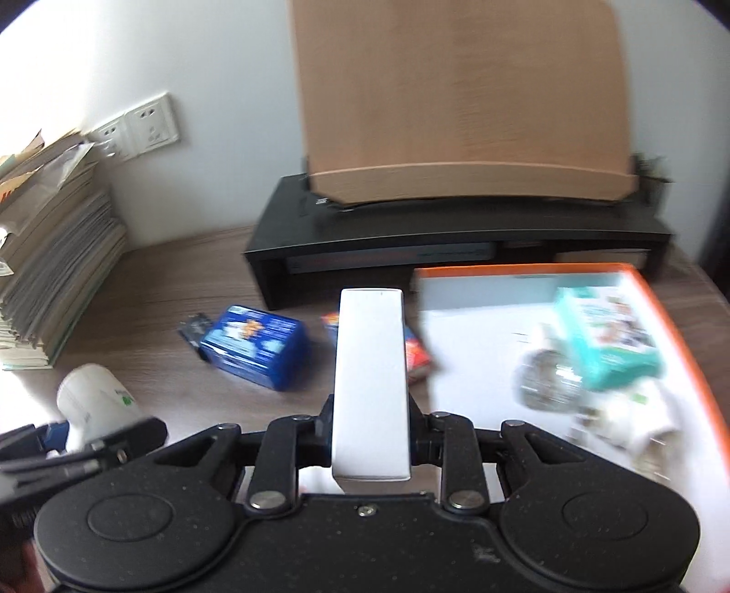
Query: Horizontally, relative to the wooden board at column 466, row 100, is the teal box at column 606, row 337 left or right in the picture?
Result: right
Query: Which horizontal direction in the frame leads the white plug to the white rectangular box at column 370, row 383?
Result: left
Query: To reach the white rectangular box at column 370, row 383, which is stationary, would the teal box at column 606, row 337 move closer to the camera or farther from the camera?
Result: closer
